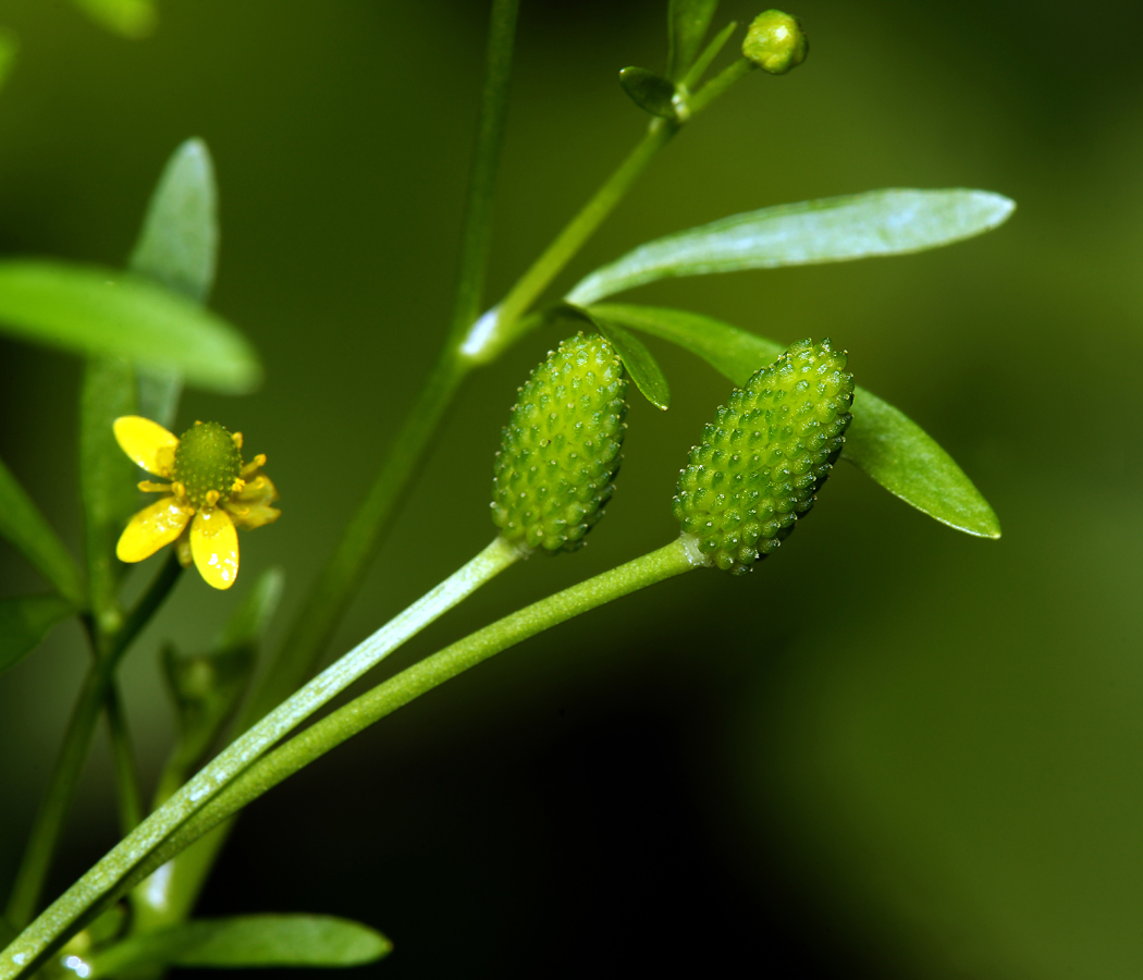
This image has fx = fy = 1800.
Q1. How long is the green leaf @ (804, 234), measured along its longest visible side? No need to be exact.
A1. approx. 22 mm

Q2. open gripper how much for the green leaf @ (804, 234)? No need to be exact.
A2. approx. 3 mm

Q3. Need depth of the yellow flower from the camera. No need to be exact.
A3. approx. 71 mm

